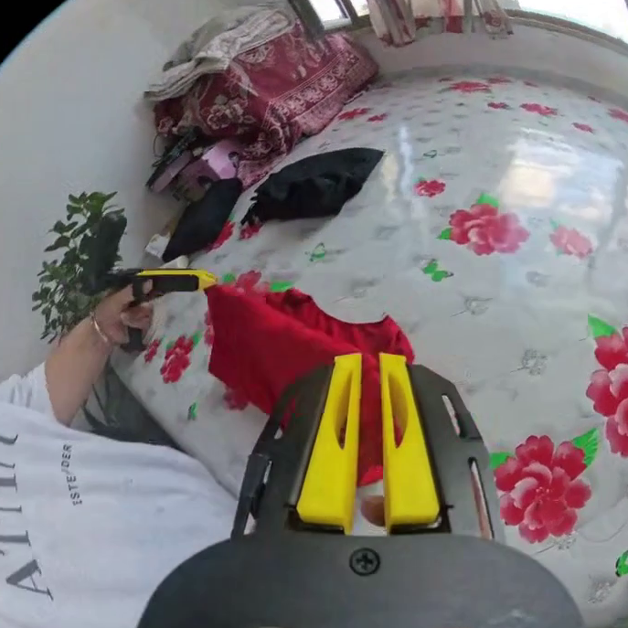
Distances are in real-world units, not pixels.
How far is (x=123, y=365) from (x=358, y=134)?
116.2 centimetres

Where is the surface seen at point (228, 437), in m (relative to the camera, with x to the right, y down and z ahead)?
(-0.162, 0.213, 0.414)

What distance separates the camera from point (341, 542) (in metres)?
0.039

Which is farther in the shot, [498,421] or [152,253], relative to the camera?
[152,253]

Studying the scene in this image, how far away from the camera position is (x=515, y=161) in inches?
17.73

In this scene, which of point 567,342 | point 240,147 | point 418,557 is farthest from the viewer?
point 240,147

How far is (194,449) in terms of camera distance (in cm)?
44.2

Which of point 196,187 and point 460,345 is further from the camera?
point 196,187

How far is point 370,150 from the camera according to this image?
2.138 feet

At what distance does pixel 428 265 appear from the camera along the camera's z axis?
0.405m

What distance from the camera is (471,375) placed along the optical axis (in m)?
0.286

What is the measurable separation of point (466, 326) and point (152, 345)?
0.834m

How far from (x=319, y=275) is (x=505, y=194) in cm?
42.8

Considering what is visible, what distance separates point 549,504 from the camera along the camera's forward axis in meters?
0.153

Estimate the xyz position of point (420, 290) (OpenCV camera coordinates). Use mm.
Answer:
(168, -42, 388)

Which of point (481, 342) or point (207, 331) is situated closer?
point (481, 342)

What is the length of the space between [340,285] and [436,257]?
178 mm

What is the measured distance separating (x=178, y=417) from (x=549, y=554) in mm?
698

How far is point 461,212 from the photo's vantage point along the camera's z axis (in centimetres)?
43.5

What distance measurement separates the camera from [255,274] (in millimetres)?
610

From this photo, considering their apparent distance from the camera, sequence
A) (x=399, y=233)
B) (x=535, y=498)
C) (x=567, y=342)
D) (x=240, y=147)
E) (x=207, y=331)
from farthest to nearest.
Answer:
(x=240, y=147)
(x=207, y=331)
(x=399, y=233)
(x=567, y=342)
(x=535, y=498)

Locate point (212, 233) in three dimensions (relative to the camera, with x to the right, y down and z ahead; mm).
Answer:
(-335, -269, 809)

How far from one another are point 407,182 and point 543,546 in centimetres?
72.0
